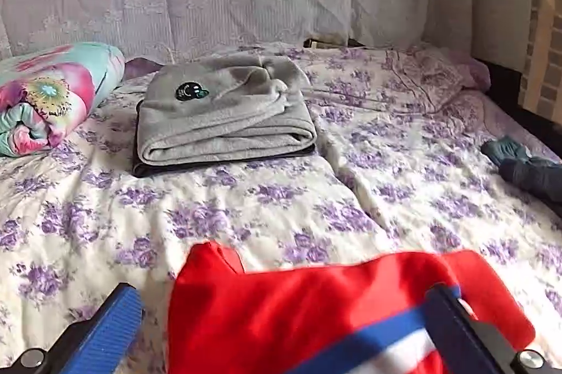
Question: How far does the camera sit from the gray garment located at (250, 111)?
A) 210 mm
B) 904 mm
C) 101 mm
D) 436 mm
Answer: D) 436 mm

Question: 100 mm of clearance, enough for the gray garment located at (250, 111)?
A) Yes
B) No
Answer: B) No

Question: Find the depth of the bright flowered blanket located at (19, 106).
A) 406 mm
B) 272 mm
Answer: A) 406 mm

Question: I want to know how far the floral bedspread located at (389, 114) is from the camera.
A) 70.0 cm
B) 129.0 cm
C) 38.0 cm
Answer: A) 70.0 cm

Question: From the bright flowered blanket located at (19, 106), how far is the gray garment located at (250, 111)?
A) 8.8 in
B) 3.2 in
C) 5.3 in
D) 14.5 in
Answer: D) 14.5 in

